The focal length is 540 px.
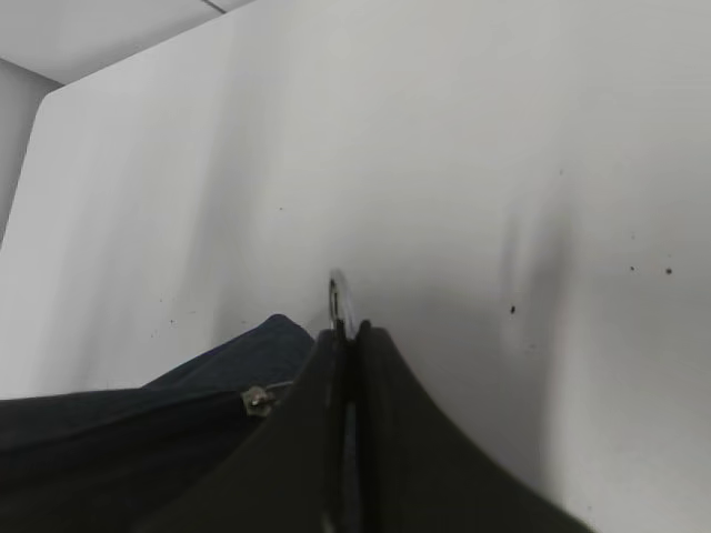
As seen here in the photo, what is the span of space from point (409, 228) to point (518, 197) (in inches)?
2.00

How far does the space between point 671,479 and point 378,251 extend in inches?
5.39

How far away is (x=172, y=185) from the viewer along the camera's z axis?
1.250 feet

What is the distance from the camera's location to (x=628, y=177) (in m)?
0.181

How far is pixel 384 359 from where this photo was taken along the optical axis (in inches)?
4.03

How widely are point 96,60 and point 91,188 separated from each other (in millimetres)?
154

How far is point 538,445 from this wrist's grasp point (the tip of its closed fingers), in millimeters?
96

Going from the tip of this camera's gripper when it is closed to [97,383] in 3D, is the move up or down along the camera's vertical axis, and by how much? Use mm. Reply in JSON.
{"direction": "down", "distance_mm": 72}

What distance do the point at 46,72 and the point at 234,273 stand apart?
434mm

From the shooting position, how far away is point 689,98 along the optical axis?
17.4 centimetres

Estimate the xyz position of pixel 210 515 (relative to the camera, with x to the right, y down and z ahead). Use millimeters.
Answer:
(-16, 29, 59)

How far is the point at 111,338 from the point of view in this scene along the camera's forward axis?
39.0 cm

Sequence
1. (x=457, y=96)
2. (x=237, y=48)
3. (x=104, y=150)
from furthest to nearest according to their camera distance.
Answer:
(x=104, y=150), (x=237, y=48), (x=457, y=96)

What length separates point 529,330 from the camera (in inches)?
7.57

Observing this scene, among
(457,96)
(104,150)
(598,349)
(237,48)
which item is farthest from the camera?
(104,150)

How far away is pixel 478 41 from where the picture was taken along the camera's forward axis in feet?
0.770

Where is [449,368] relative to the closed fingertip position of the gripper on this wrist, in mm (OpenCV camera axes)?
(36, 22, 89)

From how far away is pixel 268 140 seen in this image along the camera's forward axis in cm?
32.0

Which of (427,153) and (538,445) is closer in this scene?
(538,445)

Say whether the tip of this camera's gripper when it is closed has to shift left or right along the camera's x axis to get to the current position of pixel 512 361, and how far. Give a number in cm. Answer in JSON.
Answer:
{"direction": "right", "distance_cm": 5.6}

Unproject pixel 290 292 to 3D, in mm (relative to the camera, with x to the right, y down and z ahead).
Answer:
(-35, 24, 281)

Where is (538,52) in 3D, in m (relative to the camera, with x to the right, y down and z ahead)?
(0.070, -0.076, 0.214)

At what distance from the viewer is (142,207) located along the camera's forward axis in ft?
1.321

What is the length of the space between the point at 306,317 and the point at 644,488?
159 mm

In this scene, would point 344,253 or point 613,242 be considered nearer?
point 613,242

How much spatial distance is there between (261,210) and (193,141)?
10.0cm
